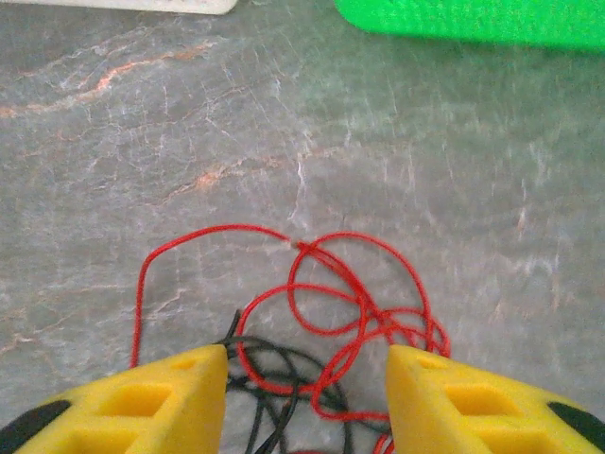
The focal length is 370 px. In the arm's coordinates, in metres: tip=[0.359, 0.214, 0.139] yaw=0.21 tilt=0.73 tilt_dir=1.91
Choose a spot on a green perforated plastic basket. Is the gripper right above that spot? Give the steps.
Green perforated plastic basket: at (544, 23)
Going straight down, the gripper lands at: (331, 341)
Offset right in the image ≈ 0.126 m
Offset up in the image ≈ 0.176 m
Image right, in the arm's axes = (cos(yaw), sin(yaw)) = (cos(0.21), sin(0.21)) = (0.978, 0.208)
Image up, in the arm's axes = (-sin(yaw), cos(yaw)) = (-0.208, 0.978)
Move = offset right × image right + offset up × image up = 0.126 × (0.978, 0.208) + 0.176 × (-0.208, 0.978) = (0.087, 0.198) m
New position = tip + move = (0.359, 0.214) + (0.087, 0.198) = (0.446, 0.412) m
Distance to move = √(0.087² + 0.198²) = 0.216 m
Lined up (within 0.02 m)? 0.216 ≥ 0.02, so no
